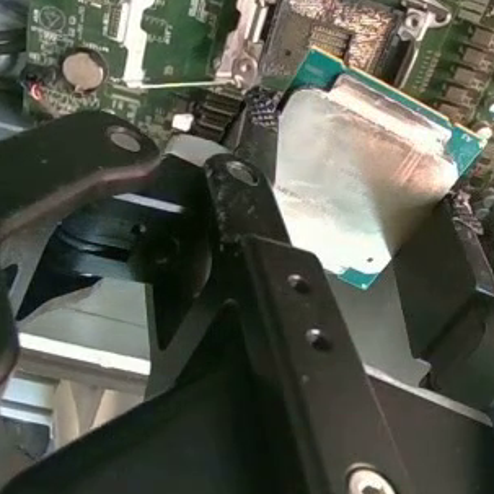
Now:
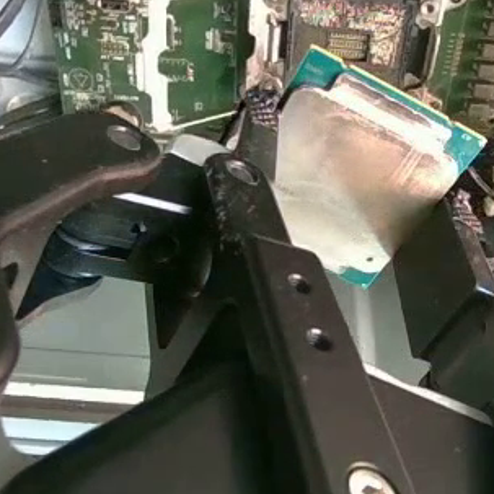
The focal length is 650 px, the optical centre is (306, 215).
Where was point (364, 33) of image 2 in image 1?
[347, 32]
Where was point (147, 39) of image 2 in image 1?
out of view
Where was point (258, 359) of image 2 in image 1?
on the gripper
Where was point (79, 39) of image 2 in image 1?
out of view
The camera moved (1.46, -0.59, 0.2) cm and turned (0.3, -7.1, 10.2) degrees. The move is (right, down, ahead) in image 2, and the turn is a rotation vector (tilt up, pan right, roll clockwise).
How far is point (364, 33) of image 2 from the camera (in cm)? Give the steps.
Same point in image 1: (347, 32)
Lens distortion: small
Without the rotation = (347, 32) rotated by (-0.3, 7.1, -10.2) degrees = (395, 22)
Disparity in x = 395 - 364 = 31 px
Pixels from centre = 395 - 306 = 89 px
Depth = (focal length * move right - pixels from centre * move ahead) / disparity = (650 * 1.46 - 89 * 0.2) / 31 = (949 - 17.8) / 31 = 931.2 / 31 = 30.0 cm
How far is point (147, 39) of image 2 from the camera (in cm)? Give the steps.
Same point in image 1: out of view, so can't triangulate
Depth by eye ≈ 26.4 cm
